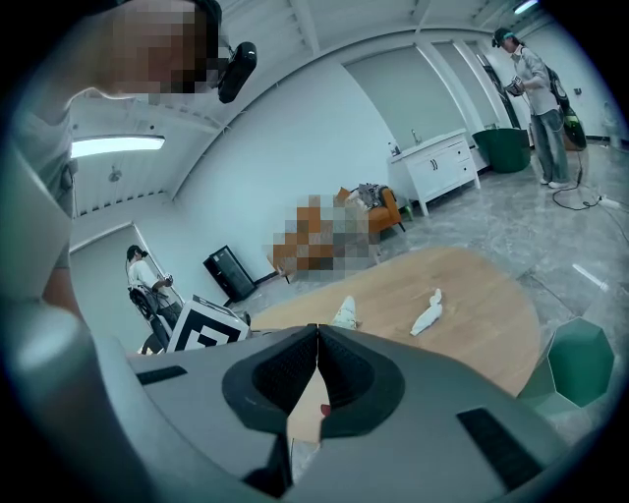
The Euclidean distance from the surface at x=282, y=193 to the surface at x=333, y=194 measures 0.79 meters.
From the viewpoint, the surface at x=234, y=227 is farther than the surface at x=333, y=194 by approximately 0.42 meters.
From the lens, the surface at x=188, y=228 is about 2.57 meters away.
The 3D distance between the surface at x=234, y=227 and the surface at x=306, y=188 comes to 1.50 meters.
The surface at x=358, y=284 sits 0.51 meters from the camera.
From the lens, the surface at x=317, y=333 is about 0.10 meters away.
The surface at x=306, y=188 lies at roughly 2.10 meters from the camera.
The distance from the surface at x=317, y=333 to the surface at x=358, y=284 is 0.43 meters.
